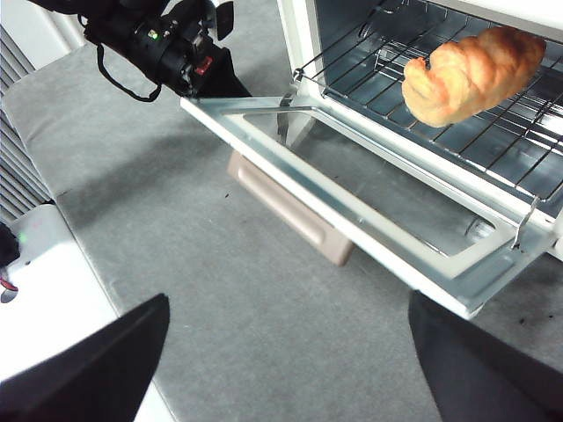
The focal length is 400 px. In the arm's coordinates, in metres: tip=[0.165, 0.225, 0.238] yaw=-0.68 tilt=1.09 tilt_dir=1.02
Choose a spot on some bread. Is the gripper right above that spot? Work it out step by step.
Bread: at (471, 72)
Going straight down, the gripper lands: below the image
Gap right in the image ≈ 0.119 m
Gap up in the image ≈ 0.215 m
Image right, in the arm's axes = (cos(yaw), sin(yaw)) = (cos(-0.68), sin(-0.68)) = (0.778, -0.629)
Image up, in the arm's axes = (-sin(yaw), cos(yaw)) = (0.629, 0.778)
Move = gap right × image right + gap up × image up = 0.119 × (0.778, -0.629) + 0.215 × (0.629, 0.778) = (0.228, 0.092) m
Target = tip + move = (0.165, 0.225) + (0.228, 0.092) = (0.393, 0.317) m
Distance to move = √(0.228² + 0.092²) = 0.246 m
Lined up (within 0.02 m)? 0.246 ≥ 0.02, so no
